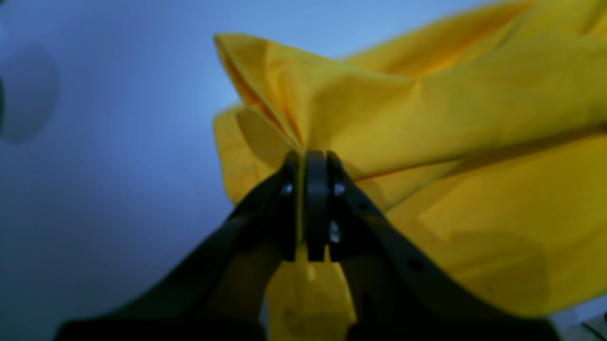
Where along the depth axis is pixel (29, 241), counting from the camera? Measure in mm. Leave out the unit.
224
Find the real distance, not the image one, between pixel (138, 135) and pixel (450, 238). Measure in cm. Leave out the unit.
24.3
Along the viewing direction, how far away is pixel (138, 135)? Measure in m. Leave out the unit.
0.210
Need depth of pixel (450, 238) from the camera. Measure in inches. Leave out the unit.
6.1
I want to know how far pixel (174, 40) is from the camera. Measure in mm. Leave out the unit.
204
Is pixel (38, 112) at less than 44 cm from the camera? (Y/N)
Y
